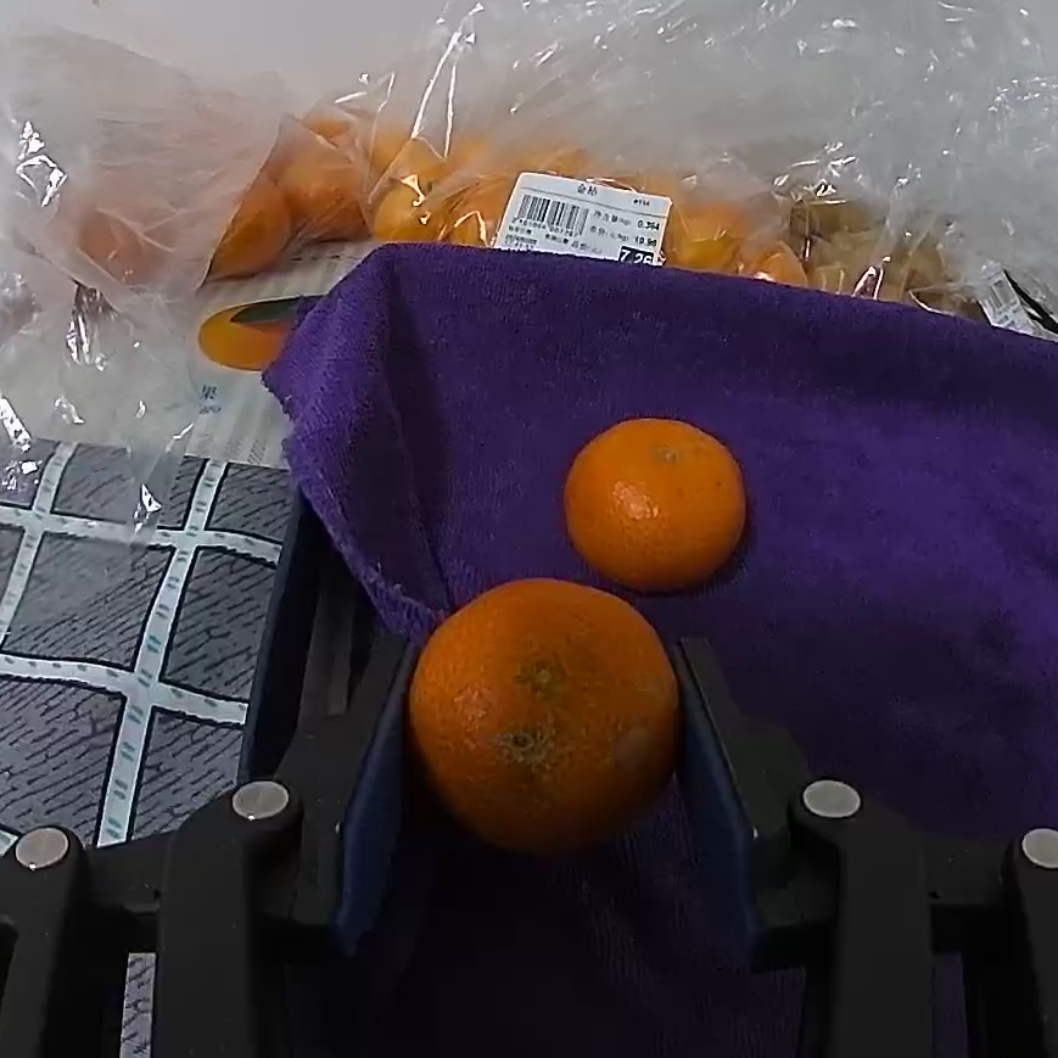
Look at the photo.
**The purple towel at (919, 475) remains still. In the picture, must the large orange at (543, 712) travel down or up to get to it?**
Up

**Is the measured width of the large orange at (543, 712) above 6 cm? Reply YES or NO.**
NO

**Taking the purple towel at (919, 475) as the fixed target, in which direction, right or left, must the large orange at (543, 712) travel within the frame?**
Right

**Judging by depth from the camera, is the purple towel at (919, 475) closer or farther than the large orange at (543, 712)?**
Farther

